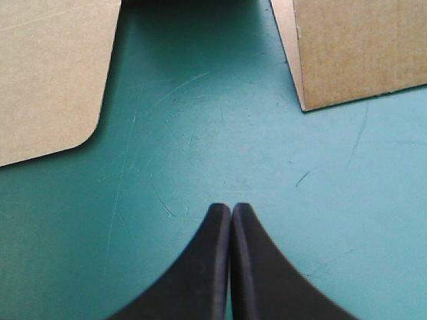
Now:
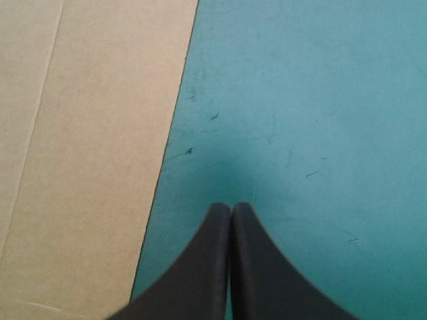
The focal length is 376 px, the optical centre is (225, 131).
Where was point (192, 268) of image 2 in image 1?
on the gripper
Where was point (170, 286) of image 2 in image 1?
on the gripper
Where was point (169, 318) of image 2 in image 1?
on the gripper
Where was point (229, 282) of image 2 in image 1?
on the gripper
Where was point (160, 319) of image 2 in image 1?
on the gripper
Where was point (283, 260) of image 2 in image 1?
on the gripper
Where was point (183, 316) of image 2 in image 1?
on the gripper
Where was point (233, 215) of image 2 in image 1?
on the gripper
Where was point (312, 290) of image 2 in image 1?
on the gripper
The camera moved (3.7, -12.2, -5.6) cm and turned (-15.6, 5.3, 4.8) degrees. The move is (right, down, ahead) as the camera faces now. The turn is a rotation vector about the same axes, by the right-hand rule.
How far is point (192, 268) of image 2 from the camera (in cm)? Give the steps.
In image 1: it moves with the camera, so can't triangulate
Depth ≈ 8.1 cm
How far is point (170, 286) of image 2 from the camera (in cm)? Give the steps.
In image 1: it moves with the camera, so can't triangulate
Depth ≈ 7.4 cm
